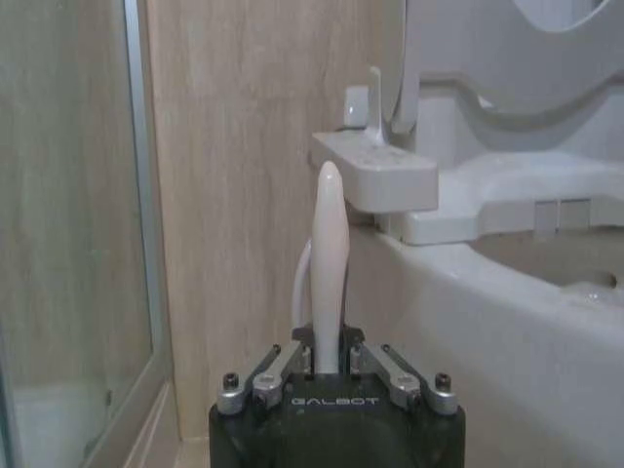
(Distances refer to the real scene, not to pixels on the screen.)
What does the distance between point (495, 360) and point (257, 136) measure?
23.94 inches

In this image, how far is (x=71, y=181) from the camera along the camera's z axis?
0.553 m

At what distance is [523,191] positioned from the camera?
0.401 metres

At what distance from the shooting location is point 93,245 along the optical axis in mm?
625

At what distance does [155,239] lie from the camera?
711 mm

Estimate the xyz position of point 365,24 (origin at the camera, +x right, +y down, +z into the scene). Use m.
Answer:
(0.115, -0.366, 0.733)

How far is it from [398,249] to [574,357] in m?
0.177

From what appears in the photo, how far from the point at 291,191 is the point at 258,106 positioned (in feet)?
0.525

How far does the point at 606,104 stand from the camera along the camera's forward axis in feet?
1.417

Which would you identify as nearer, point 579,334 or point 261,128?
point 579,334

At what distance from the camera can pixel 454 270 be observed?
274 millimetres

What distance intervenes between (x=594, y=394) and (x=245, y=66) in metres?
0.711

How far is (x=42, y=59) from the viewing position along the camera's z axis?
0.487 m

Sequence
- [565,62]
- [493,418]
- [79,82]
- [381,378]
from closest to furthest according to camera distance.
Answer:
[381,378]
[493,418]
[565,62]
[79,82]

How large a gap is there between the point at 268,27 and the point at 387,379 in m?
0.714

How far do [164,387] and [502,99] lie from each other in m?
0.771

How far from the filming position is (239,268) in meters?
0.740

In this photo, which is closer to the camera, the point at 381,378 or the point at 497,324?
the point at 381,378

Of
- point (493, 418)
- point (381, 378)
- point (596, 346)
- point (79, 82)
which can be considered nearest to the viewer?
point (381, 378)

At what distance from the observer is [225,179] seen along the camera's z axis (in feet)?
2.373

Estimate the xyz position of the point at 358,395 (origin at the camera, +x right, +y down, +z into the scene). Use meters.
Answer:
(0.017, 0.046, 0.123)

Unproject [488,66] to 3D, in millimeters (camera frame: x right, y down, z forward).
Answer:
(217, -158, 396)

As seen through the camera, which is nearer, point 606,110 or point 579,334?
point 579,334
